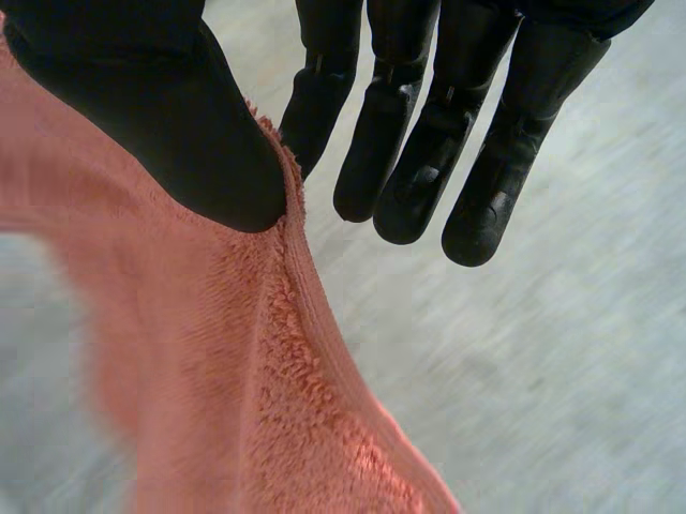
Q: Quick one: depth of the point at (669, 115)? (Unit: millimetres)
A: I'd estimate 729 mm.
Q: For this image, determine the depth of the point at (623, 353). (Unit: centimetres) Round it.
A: It's 58 cm away.
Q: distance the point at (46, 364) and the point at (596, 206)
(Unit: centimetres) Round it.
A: Close to 87 cm.
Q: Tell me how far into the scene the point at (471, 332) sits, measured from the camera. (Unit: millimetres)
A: Around 603 mm.
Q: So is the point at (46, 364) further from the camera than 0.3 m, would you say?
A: yes
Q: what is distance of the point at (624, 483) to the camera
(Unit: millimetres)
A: The depth is 526 mm.
